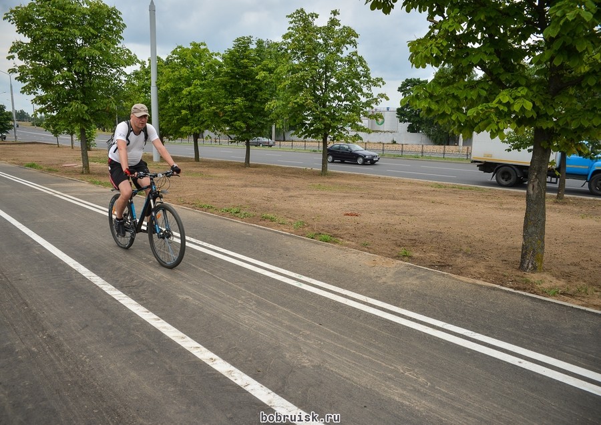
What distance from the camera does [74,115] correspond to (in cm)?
1808

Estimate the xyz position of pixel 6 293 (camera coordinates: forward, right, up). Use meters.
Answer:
(4.93, -3.20, -0.88)

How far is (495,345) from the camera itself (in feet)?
12.9

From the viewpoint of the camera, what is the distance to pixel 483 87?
570cm

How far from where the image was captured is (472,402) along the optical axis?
10.1ft

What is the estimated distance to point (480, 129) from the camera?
542 cm

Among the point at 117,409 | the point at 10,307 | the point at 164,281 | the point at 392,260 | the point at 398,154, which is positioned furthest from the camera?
the point at 398,154

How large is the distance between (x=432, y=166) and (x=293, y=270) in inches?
1126

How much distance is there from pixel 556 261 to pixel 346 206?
20.0 feet

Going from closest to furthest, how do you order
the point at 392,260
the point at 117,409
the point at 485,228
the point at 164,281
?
the point at 117,409, the point at 164,281, the point at 392,260, the point at 485,228

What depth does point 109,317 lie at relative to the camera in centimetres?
435

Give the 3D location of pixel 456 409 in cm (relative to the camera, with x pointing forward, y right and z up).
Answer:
(298, 103, -130)

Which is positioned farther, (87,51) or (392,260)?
(87,51)

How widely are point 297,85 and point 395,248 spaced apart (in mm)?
15888

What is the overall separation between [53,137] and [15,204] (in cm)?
7838

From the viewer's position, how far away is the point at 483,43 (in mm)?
5812

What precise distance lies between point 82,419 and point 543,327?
13.0 ft

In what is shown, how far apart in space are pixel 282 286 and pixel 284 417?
2.47 meters

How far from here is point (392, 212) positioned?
450 inches

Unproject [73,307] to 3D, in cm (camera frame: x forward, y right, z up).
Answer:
(457, -228, -96)

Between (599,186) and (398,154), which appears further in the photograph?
(398,154)

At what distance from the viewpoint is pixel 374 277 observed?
574 cm

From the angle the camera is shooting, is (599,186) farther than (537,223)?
Yes
